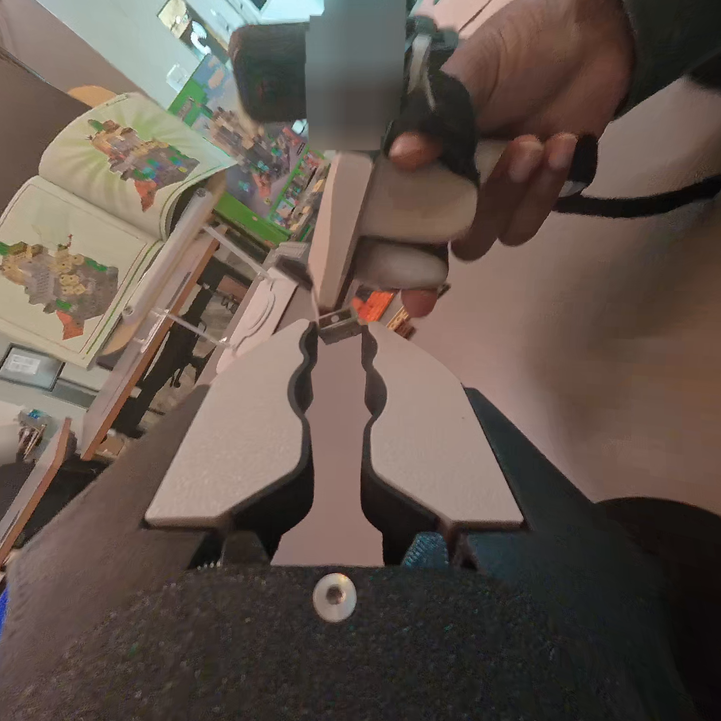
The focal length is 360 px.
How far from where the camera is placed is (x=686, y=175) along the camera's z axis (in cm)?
20.7

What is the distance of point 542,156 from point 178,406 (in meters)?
0.171

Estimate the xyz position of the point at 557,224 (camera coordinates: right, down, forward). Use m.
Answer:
(0.136, -0.095, 0.253)

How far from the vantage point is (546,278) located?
0.239 m

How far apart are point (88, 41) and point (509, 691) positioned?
17.890ft

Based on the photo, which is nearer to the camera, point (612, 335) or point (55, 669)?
point (55, 669)

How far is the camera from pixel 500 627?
4.9cm

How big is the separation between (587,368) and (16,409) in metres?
5.124

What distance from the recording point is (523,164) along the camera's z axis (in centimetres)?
15.2

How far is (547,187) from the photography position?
0.160 metres

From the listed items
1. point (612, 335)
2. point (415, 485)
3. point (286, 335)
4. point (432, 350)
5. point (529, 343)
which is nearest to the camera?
point (415, 485)

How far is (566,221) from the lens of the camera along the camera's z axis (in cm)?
24.9

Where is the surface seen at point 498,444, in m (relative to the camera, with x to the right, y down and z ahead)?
(0.030, 0.018, 0.081)

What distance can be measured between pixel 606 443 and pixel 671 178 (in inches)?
6.34

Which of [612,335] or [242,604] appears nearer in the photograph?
[242,604]

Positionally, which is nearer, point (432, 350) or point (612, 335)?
point (612, 335)

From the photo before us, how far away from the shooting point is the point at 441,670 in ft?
0.146

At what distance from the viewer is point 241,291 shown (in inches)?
87.59

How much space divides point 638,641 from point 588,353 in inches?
6.89

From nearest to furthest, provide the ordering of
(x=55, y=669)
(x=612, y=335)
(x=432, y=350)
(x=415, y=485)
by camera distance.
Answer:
(x=55, y=669)
(x=415, y=485)
(x=612, y=335)
(x=432, y=350)

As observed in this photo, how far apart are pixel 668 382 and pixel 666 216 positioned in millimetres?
99

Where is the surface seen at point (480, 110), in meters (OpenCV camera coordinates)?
(0.052, -0.110, 0.157)

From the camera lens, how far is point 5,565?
158.4 centimetres
